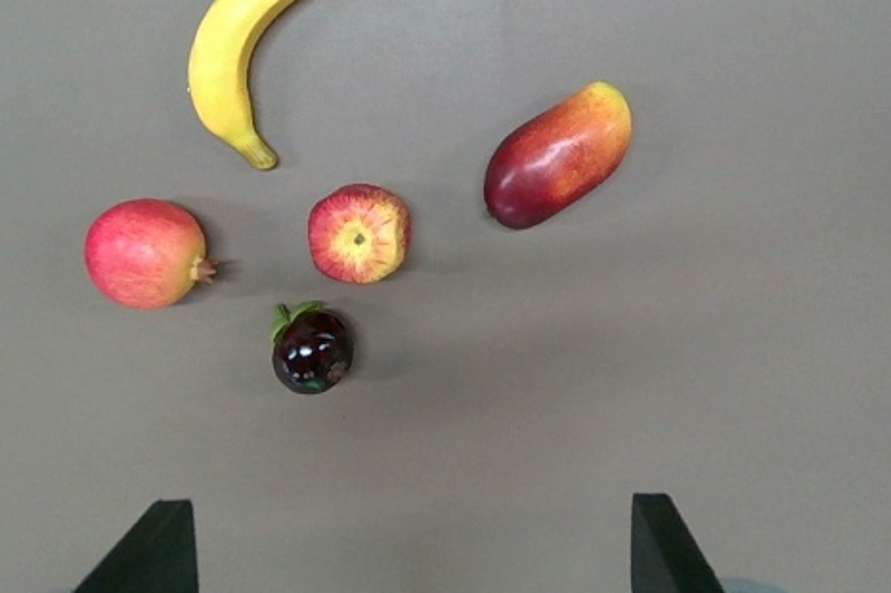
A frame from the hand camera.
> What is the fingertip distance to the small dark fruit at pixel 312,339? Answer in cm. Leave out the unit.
37.3
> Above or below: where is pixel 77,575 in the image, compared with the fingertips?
below
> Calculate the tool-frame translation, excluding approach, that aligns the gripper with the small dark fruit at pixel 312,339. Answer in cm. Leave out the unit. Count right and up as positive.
-9.8, -4.4
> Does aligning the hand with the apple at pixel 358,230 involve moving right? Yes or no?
no
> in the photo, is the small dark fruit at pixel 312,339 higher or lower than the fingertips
higher
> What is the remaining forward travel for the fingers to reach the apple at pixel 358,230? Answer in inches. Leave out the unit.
13.2
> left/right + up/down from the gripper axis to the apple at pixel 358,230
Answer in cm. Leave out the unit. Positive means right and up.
-6.1, 3.5
